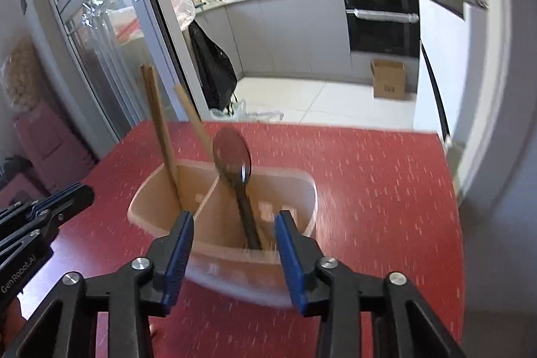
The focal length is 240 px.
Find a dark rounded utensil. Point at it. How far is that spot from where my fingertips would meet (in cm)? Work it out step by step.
Where the fingertips would meet: at (235, 223), depth ~ 12.9 cm
Dark rounded utensil: at (231, 155), depth ~ 19.8 cm
Forward = object depth - fingertip depth = 19.8 - 12.9 = 6.9 cm
Right of the fingertips ~ -0.2 cm
Down from the fingertips ~ -3.8 cm
Distance = sqrt(forward**2 + right**2 + down**2) = sqrt(6.9**2 + (-0.2)**2 + (-3.8)**2) = 7.9 cm
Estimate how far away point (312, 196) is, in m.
0.165
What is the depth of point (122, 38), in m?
0.678
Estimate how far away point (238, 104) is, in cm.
96.4
